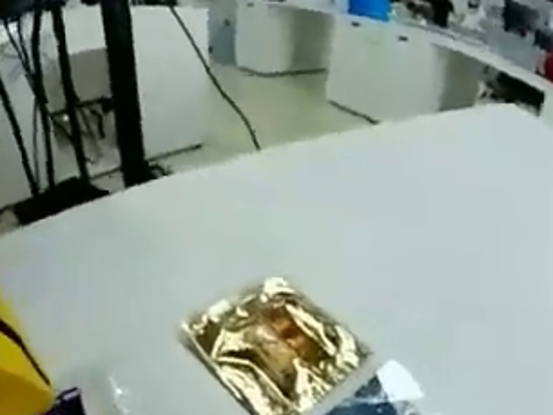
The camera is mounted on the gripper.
Operator: What's the camera depth reading for the surface at [160, 26]? Answer in a sentence.
Robot: The depth is 1.65 m.
Operator: From this vantage point, how far off is the surface at [359, 113]? Answer in a sentence.
Robot: That's 2.77 m.
Operator: Estimate how far the surface at [124, 29] lies from the surface at [378, 305] in the physical scene. Answer in a sentence.
Robot: It comes to 0.42 m.
Operator: Tell me the distance from the viewpoint to the surface at [378, 305]. Tell me briefly.
Robot: Somewhere near 0.19 m.
Operator: Work out whether the surface at [254, 91] or the surface at [124, 29] is the more distant one. Answer in a sentence.
Robot: The surface at [254, 91] is farther.
Operator: Do you think the surface at [167, 71] or the surface at [17, 203] is closer to the camera? Tell me briefly.
Robot: The surface at [17, 203], it seems.
Operator: Report the point-to-point distance between the surface at [254, 91] and the surface at [17, 203]. Tell me briefly.
Robot: Estimated: 2.07 m.
